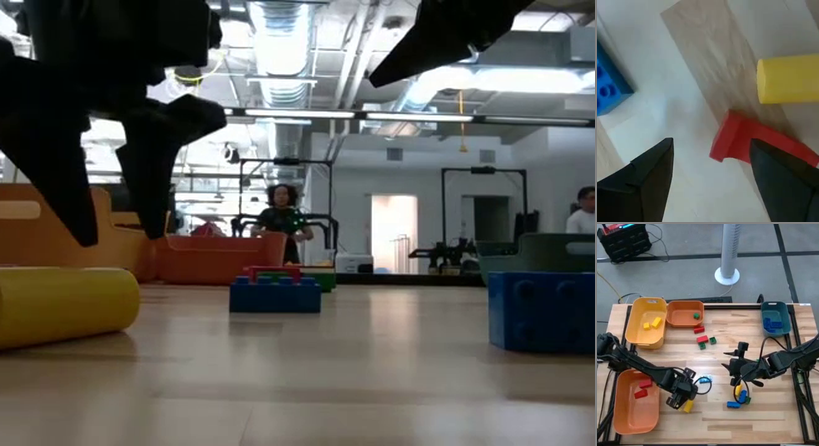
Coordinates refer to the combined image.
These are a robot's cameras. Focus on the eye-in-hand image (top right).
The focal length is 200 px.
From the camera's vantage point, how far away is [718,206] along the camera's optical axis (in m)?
0.163

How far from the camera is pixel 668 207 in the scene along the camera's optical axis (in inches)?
6.58

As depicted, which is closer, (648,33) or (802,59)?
(802,59)

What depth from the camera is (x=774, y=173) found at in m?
0.081

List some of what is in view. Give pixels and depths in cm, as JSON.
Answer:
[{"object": "red block", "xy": [742, 137], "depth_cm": 13.1}, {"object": "yellow cylinder block", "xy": [816, 76], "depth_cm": 11.6}]

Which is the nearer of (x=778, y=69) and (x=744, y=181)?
(x=778, y=69)

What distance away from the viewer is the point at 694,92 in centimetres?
15.2

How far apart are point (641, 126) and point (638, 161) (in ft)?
0.296

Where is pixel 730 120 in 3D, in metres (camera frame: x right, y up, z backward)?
(0.014, -0.006, -0.129)

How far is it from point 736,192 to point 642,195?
11.8cm

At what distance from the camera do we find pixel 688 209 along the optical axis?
166mm

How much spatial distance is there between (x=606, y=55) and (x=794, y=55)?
139 millimetres

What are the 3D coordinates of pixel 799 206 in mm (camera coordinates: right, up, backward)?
(30, -31, -67)

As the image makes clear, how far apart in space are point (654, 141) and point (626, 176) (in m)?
0.100

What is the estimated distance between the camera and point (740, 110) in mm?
151

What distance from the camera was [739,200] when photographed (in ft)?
0.527

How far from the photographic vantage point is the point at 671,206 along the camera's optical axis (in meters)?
0.167
